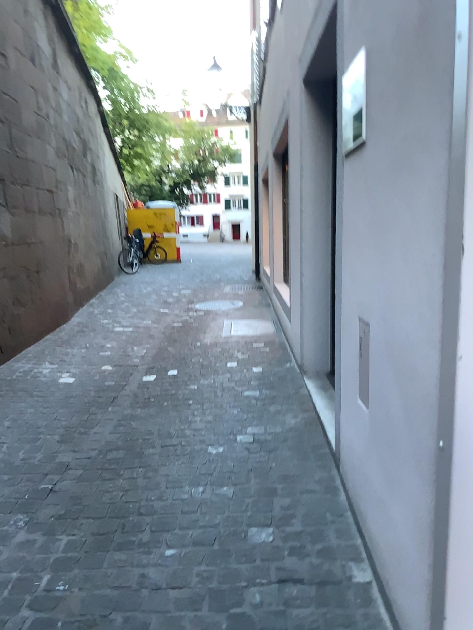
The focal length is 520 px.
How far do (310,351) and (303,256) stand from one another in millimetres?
712

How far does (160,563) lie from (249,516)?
42 centimetres

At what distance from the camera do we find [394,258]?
56.5 inches

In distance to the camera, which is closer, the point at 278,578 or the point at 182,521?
the point at 278,578

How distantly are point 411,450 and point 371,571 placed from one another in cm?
66

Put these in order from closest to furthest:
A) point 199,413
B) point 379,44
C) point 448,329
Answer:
1. point 448,329
2. point 379,44
3. point 199,413

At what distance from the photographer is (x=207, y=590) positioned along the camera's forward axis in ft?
5.64

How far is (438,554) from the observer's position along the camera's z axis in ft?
3.70

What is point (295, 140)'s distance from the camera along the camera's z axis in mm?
3725

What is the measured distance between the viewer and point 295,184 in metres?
3.79

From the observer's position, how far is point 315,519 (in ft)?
6.92

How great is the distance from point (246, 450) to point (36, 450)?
3.80 ft

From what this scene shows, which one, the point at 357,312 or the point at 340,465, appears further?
the point at 340,465

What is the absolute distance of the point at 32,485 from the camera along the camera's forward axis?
2521 millimetres

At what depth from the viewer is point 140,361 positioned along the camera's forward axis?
4547 millimetres

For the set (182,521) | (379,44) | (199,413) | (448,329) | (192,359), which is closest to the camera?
(448,329)

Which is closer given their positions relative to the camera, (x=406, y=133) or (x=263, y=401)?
(x=406, y=133)

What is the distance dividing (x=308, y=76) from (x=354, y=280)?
199 cm

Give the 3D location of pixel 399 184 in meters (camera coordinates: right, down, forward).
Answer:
(0.43, -0.33, 1.39)

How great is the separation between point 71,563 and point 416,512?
1296 mm

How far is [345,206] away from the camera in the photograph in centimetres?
208

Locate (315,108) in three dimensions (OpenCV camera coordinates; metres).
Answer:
(0.55, -1.37, 3.59)

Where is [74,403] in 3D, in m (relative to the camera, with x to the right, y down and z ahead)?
(-1.11, 0.66, 3.60)
